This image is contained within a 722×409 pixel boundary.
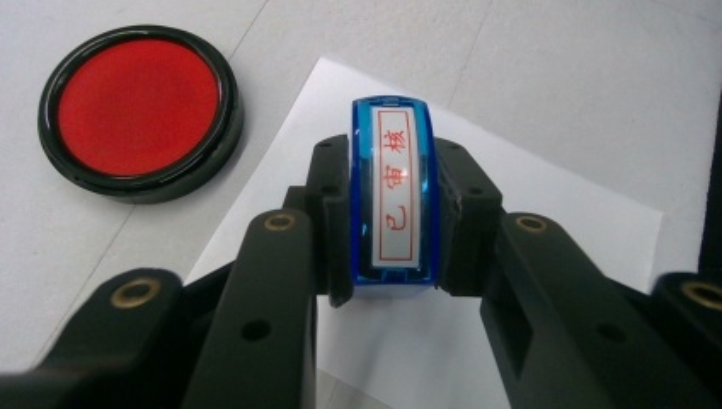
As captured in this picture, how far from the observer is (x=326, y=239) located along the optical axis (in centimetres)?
8.5

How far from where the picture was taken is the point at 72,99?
131 mm

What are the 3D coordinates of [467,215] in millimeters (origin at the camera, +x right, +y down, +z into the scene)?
(23, 2, 79)

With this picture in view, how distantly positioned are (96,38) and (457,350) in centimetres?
17.3

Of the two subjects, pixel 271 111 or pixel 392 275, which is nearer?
pixel 392 275

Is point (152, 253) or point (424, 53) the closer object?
point (152, 253)

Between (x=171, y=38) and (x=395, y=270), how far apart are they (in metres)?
0.12

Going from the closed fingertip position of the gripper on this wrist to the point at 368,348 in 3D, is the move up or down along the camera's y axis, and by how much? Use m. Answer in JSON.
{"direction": "down", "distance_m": 0.053}

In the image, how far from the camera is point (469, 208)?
79 mm

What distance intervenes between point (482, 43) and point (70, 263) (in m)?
0.18

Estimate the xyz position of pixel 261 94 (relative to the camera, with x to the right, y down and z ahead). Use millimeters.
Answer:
(-40, -44, 148)

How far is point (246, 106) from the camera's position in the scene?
147 millimetres

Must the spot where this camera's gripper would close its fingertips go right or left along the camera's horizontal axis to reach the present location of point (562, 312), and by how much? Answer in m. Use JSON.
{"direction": "right", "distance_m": 0.024}

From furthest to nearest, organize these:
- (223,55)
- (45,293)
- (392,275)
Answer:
(223,55)
(45,293)
(392,275)

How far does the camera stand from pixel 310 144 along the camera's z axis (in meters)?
0.14

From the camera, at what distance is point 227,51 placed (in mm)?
153

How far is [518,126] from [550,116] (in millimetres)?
15

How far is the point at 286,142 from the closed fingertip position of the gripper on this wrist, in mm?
52

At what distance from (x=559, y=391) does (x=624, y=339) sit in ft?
0.04

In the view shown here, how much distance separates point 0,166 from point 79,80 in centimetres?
4.3

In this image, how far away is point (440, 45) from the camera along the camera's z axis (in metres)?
0.16

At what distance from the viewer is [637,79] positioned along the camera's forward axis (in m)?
0.16

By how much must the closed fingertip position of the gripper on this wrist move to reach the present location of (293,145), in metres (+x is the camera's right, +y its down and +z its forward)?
(-0.031, -0.018, 0.035)

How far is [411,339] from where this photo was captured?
4.90 inches

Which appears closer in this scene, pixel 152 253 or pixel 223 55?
pixel 152 253

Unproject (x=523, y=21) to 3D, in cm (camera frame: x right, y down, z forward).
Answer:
(7.3, -8.3, 16.6)

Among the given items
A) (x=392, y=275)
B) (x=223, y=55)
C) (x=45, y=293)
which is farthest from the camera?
(x=223, y=55)
